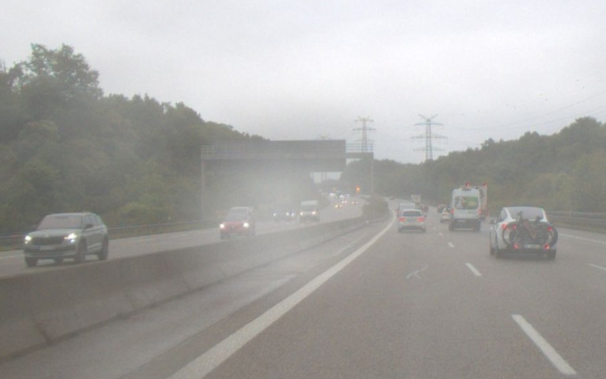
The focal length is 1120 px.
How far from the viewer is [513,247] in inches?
1300

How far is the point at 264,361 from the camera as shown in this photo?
38.0ft

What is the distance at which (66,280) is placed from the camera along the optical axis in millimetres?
14391

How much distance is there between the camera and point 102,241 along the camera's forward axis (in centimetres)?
3980

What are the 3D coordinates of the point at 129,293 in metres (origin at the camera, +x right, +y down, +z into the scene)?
(-2.57, 1.48, 17.14)

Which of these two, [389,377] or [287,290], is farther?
[287,290]

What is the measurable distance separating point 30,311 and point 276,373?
3.66m

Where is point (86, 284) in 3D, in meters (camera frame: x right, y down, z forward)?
(-2.81, 1.19, 15.13)

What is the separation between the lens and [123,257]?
17.3 meters

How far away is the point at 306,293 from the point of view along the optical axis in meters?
20.4

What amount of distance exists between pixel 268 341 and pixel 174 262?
297 inches

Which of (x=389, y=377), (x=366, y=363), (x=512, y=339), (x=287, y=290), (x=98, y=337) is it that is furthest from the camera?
(x=287, y=290)

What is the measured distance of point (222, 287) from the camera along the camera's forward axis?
22915mm

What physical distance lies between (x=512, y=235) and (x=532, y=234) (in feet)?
2.25

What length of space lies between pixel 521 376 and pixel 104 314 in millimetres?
6986

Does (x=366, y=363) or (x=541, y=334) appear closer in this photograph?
(x=366, y=363)

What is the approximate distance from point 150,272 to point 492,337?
23.9 feet

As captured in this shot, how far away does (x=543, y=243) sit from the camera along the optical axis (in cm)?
3228

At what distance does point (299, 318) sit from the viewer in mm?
16076

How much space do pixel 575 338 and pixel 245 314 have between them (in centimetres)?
535

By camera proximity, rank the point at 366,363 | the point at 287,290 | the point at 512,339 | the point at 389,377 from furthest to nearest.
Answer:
the point at 287,290 → the point at 512,339 → the point at 366,363 → the point at 389,377

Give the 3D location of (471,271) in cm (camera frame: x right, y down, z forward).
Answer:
(408, 192, 2701)

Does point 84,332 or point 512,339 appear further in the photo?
point 84,332
